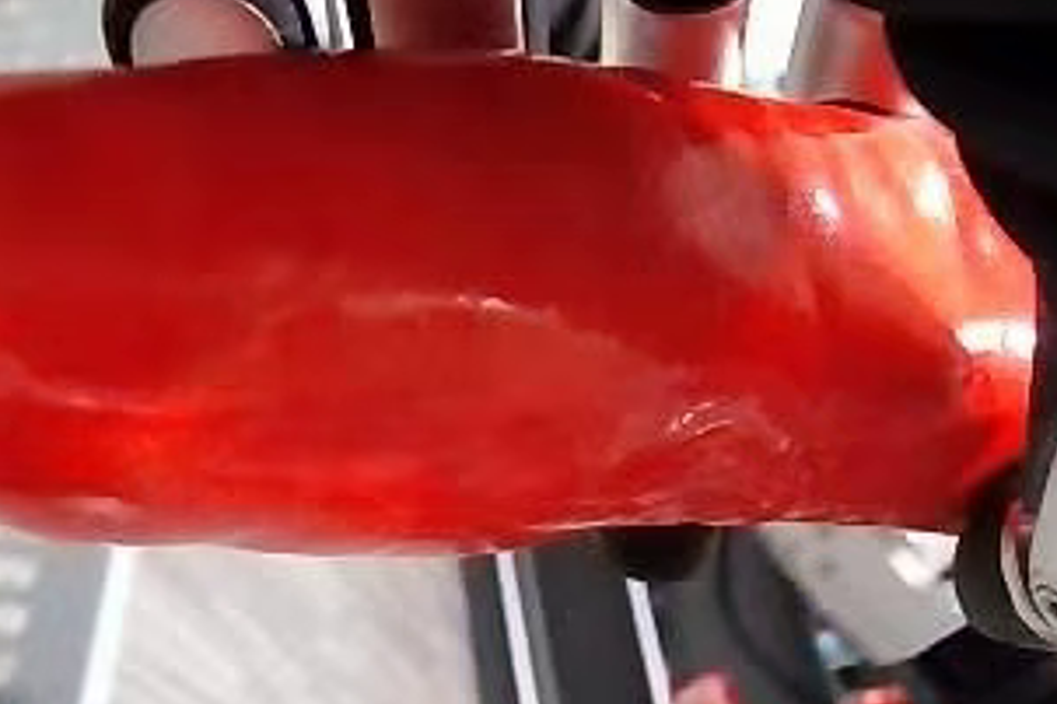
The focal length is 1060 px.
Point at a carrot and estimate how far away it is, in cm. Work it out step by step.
Position in the image: (222, 299)
Endpoints: (243, 64), (243, 544)
Size in pixels = 544 − 64 = 480 px
Real size ≈ 4.2 cm
Depth = focal length × real size / size in pixels = 1060 × 4.2 / 480 = 9.3 cm
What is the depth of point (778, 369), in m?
0.11
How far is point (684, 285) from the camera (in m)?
0.10
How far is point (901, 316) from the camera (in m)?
0.11
